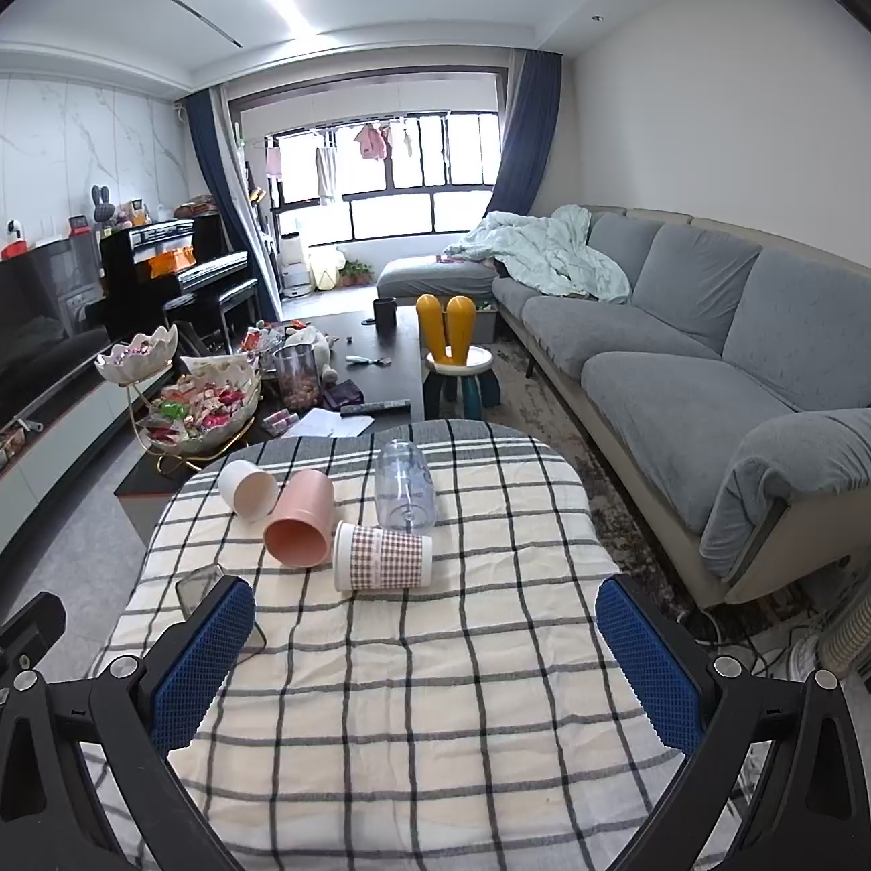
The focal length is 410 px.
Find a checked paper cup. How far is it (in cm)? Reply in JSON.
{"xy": [382, 558], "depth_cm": 38.0}
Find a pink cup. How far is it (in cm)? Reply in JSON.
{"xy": [300, 526], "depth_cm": 44.0}
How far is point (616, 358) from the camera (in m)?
1.107
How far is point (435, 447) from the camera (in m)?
0.615
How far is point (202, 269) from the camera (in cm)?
217.4
